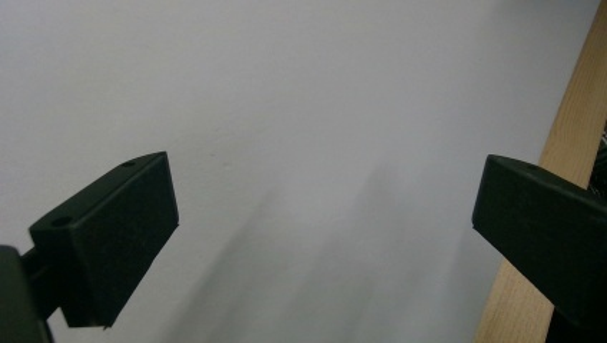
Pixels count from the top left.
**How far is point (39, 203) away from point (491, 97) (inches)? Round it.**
They're about 9 inches apart.

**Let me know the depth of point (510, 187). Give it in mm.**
About 78 millimetres from the camera.

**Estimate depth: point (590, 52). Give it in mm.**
That's 191 millimetres.

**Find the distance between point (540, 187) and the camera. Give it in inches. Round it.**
Point (540, 187) sits about 3 inches away.

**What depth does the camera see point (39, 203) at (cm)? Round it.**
About 14 centimetres.

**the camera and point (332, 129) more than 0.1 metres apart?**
Yes.

